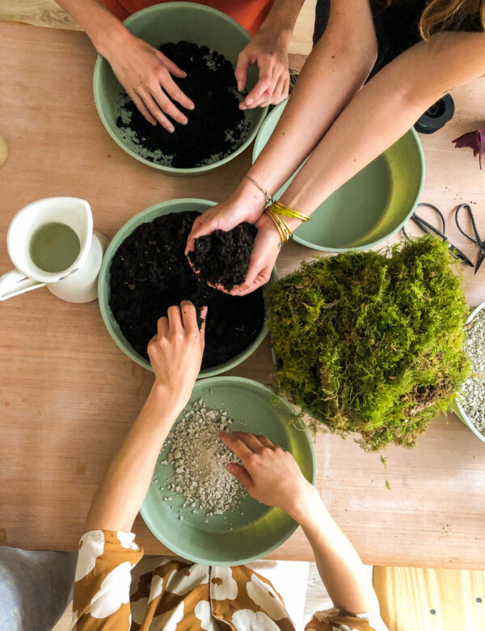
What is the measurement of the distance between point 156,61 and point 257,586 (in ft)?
3.81

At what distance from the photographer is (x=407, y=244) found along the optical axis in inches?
28.9

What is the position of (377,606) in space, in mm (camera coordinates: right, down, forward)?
(266, 575, 851)

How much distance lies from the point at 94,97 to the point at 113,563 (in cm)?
91

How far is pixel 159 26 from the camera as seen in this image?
3.08 feet

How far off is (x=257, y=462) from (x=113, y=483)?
0.87ft

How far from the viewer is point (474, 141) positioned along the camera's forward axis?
37.4 inches

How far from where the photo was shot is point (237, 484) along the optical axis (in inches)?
34.9

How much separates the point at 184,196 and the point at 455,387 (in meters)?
0.65

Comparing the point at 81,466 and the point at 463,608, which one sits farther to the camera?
the point at 463,608

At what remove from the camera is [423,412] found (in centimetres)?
73

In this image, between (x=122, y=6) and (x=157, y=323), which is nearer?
(x=157, y=323)

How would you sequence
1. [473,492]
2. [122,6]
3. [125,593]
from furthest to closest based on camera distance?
[122,6] > [473,492] > [125,593]

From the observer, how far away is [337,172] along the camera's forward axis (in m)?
0.82

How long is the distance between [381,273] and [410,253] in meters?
0.08

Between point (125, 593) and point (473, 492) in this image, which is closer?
point (125, 593)

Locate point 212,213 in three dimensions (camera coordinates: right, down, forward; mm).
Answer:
(-54, -188, 792)

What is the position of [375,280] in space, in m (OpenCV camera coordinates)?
(0.21, -0.06, 0.68)

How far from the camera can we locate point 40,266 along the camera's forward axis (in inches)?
29.9

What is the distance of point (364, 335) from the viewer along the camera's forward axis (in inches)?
26.1

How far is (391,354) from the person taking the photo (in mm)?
646

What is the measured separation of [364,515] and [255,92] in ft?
2.86

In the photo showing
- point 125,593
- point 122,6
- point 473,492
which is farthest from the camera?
point 122,6
